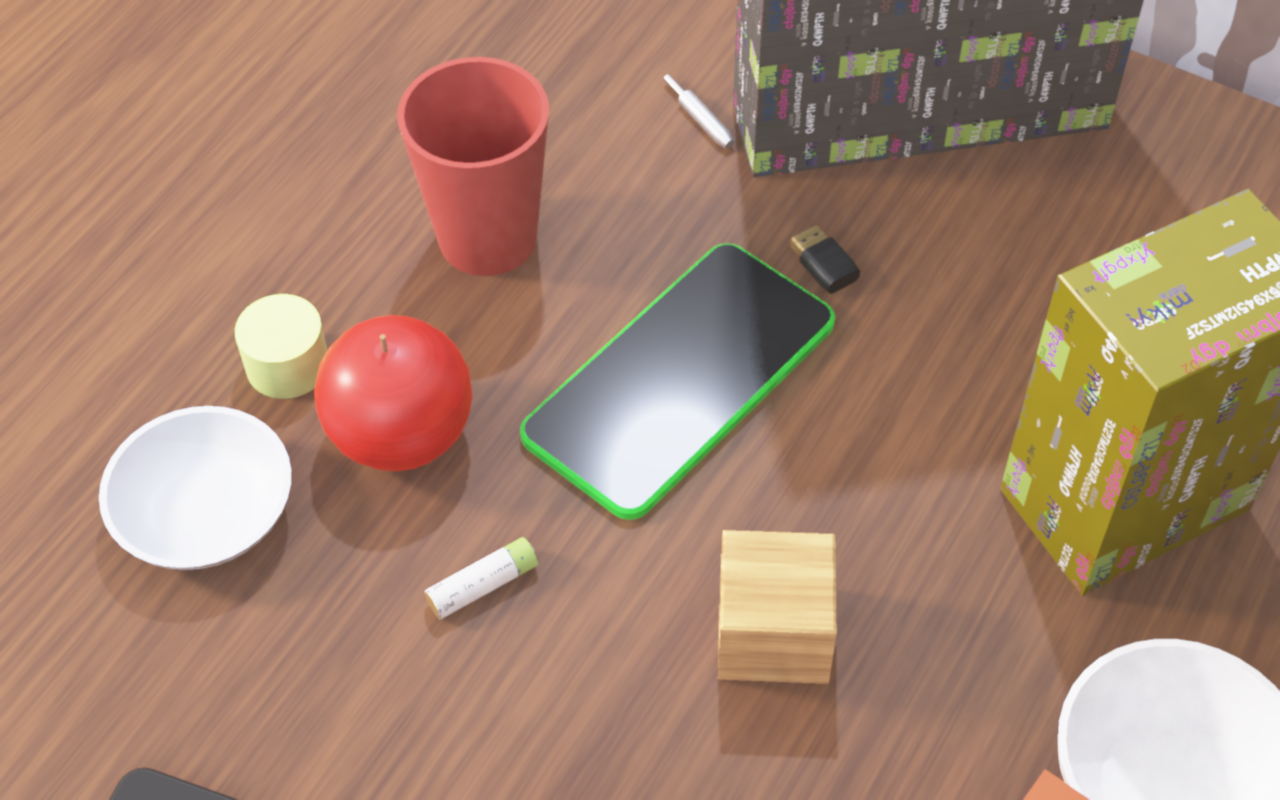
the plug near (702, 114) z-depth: 39.2 inches
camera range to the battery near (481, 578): 32.8 inches
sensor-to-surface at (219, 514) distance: 34.0 inches
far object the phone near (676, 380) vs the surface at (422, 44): the surface at (422, 44)
